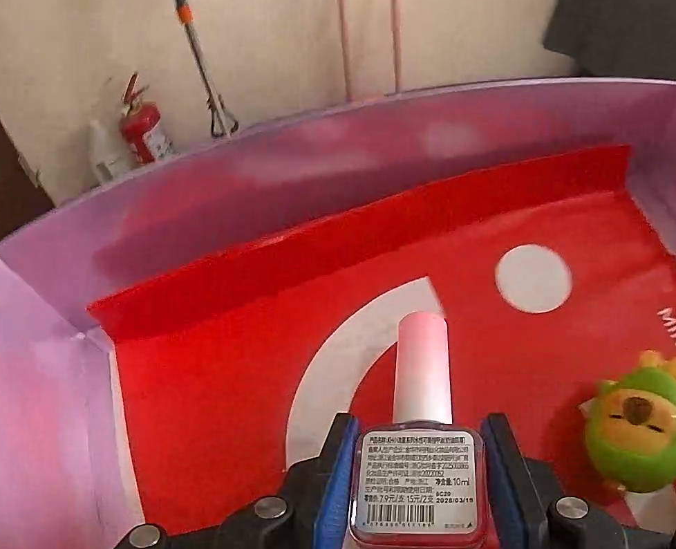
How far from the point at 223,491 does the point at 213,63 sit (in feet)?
3.932

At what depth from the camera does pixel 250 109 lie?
1235 millimetres

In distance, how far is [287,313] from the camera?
166 mm

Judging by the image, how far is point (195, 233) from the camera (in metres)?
0.149

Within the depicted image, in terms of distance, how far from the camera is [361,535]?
8.6 cm

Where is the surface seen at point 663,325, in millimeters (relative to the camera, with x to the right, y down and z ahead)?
(137, 19, 141)

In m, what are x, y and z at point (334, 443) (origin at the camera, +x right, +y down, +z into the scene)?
(-0.002, 0.040, 0.095)

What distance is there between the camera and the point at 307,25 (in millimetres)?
1056

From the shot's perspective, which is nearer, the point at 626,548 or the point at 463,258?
the point at 626,548

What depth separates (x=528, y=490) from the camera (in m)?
0.072

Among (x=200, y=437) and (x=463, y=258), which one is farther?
(x=463, y=258)

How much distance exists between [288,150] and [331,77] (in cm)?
122.1

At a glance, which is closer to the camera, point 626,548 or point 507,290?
point 626,548

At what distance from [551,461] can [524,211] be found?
0.356ft

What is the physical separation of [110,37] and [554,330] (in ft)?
4.057

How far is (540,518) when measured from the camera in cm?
6.3

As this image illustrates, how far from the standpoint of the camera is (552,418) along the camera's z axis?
13.2cm

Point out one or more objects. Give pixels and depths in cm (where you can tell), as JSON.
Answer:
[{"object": "box", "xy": [35, 319]}, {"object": "nail polish bottle", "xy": [419, 478], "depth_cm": 9.1}, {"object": "green toy", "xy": [643, 437], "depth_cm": 9.5}]
